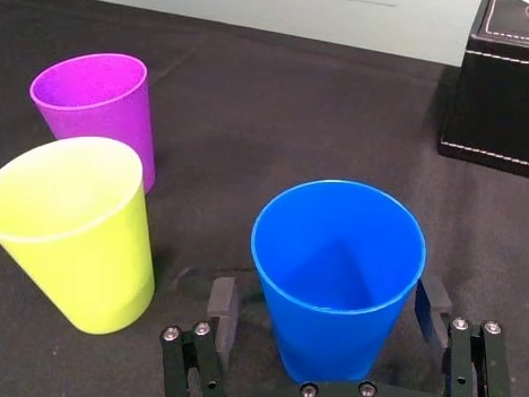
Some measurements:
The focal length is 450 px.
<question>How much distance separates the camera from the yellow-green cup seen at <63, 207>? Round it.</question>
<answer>Depth: 21 cm.</answer>
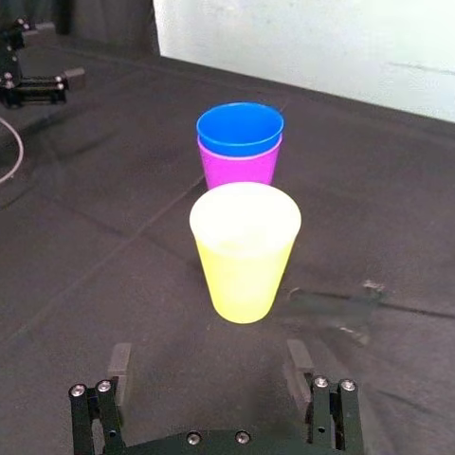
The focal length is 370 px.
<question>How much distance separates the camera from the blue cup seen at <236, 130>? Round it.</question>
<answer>Depth: 31 cm.</answer>
